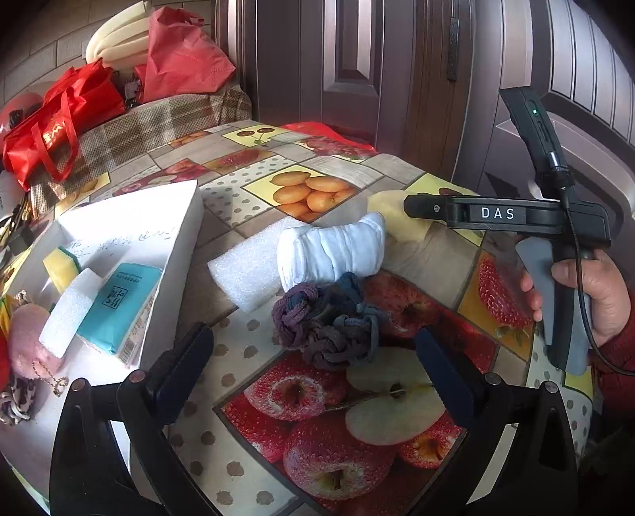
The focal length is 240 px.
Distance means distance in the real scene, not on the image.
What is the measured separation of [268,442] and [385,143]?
706 mm

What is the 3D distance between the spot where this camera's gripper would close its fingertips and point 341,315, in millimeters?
17

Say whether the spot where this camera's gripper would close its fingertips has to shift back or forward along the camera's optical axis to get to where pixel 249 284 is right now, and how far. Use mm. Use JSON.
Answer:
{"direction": "forward", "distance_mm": 29}

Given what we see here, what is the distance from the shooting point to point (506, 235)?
0.232 m

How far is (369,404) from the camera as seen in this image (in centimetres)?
11.8

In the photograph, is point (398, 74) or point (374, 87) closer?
point (398, 74)

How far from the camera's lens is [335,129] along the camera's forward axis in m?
0.725

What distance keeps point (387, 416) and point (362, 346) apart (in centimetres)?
4.5

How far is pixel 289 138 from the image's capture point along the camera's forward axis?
0.451 m

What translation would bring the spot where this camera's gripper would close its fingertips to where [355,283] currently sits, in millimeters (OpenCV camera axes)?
(26, -21, 20)

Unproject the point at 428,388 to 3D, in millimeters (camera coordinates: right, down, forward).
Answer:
(69, 77, 122)

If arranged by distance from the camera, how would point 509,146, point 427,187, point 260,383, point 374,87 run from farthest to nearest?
point 374,87
point 509,146
point 427,187
point 260,383

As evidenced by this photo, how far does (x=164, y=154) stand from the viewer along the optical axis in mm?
418

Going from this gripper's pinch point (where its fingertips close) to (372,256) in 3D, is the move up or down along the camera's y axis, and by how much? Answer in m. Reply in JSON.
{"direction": "up", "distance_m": 0.037}

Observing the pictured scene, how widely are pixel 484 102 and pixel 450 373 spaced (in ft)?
1.929

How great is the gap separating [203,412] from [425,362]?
4.77 inches

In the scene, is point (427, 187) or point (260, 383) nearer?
point (260, 383)

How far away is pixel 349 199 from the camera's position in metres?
0.276

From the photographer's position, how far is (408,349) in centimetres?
14.3

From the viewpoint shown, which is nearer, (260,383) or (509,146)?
(260,383)

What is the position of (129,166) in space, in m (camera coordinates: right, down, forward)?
(-0.400, -0.202, 0.391)

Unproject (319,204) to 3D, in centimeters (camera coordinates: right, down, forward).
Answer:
(0.5, -6.2, 26.9)

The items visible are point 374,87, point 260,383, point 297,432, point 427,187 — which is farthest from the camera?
point 374,87

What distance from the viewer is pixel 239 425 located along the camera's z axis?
0.350 feet

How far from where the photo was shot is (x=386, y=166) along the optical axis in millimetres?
340

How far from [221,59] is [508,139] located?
0.757 meters

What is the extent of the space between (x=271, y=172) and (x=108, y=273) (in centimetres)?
25.1
